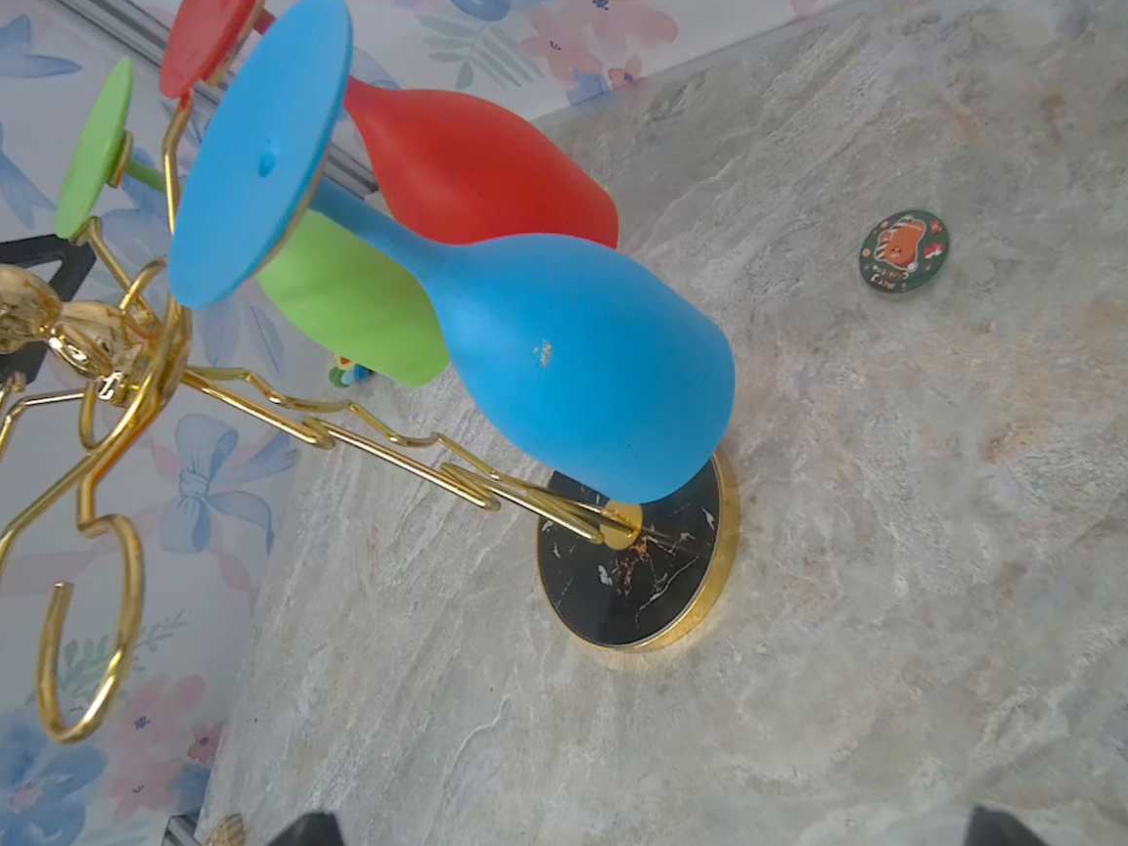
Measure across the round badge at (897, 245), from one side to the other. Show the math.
Real size ≈ 4.6 cm
Edge pixels: (876, 224), (930, 278)
Size in pixels = √((930 - 876)² + (278 - 224)²) = 76 px
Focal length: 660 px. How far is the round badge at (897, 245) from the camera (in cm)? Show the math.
Distance = focal length × real size / size in pixels = 660 × 4.6 / 76 = 39.9 cm
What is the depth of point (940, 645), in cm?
32.6
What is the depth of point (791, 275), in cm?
42.8
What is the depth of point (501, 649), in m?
0.497
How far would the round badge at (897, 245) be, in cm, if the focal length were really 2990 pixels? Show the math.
Distance = focal length × real size / size in pixels = 2990 × 4.6 / 76 = 181.0 cm
